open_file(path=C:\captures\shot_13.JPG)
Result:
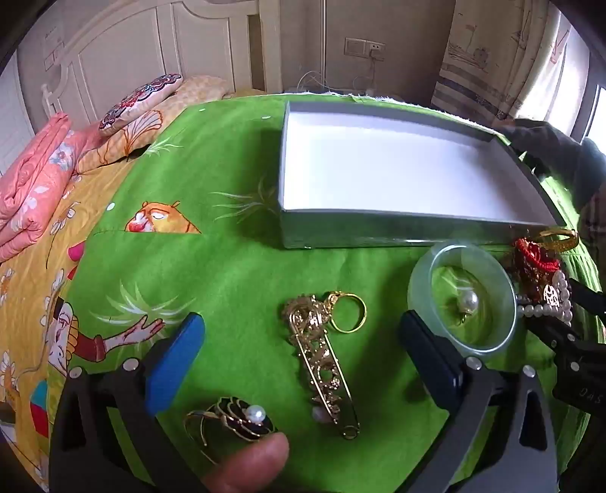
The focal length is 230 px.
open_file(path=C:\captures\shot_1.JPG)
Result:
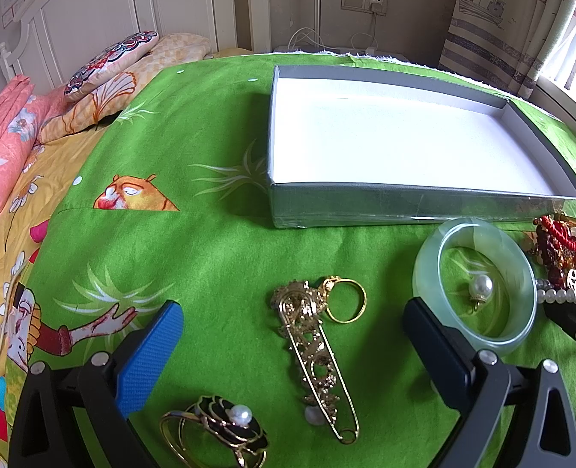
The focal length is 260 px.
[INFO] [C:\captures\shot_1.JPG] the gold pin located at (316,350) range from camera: 0.103 m
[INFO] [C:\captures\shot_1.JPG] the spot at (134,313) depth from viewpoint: 0.113 m
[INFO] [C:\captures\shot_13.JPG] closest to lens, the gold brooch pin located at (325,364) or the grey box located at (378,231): the gold brooch pin
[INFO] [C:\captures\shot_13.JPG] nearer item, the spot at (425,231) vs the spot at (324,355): the spot at (324,355)
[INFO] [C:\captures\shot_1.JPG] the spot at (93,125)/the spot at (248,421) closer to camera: the spot at (248,421)
